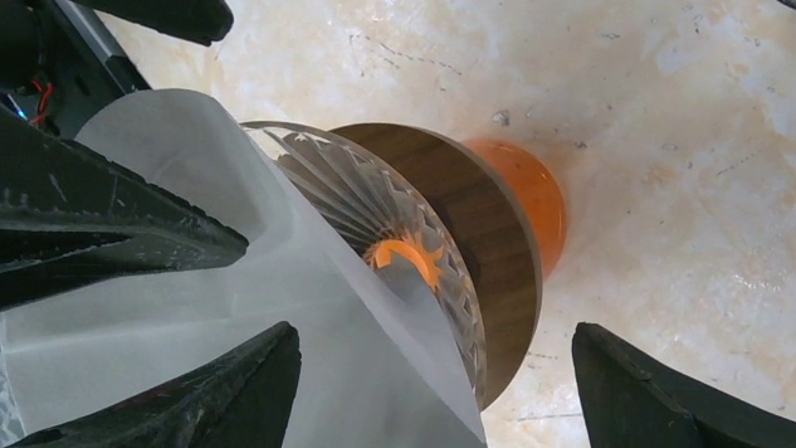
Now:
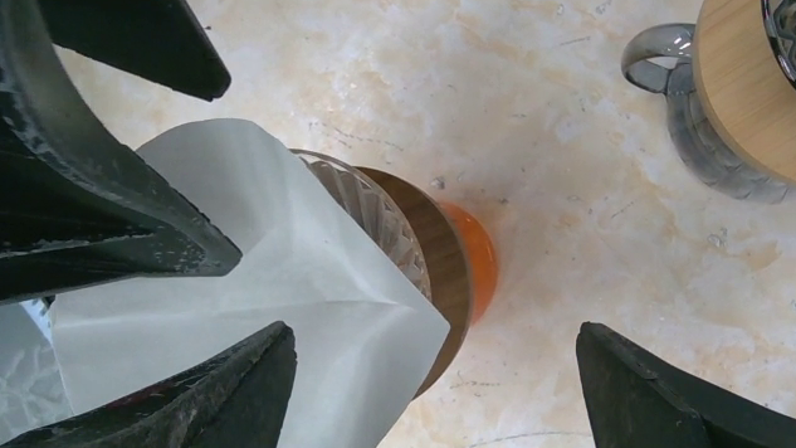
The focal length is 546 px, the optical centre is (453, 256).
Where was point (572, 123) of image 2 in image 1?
[680, 49]
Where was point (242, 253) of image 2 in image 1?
moved
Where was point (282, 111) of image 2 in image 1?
[318, 18]
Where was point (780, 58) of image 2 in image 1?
out of view
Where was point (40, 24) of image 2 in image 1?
moved
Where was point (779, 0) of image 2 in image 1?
out of view
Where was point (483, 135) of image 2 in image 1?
[562, 59]
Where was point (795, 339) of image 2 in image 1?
out of view
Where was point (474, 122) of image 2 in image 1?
[552, 42]
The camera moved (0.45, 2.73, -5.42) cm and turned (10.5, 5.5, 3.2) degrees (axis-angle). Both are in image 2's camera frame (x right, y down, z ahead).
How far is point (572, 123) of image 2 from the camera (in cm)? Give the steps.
In image 1: (680, 49)
Lens distortion: small
With the camera's turn undone = (680, 49) rotated by (-10.5, -5.5, -3.2) degrees = (603, 152)
Disparity in x = 603 - 572 = 31 px
Pixels from centre = 603 - 453 = 150 px
Depth = (focal length · move right - pixels from centre · move ahead) / disparity = (546 · 0.45 - 150 · (-5.42)) / 31 = (245.7 - (-813)) / 31 = 1058.7 / 31 = 34.2 cm
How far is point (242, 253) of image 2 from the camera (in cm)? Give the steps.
In image 1: it moved, so can't triangulate
Depth by eye ≈ 16.0 cm
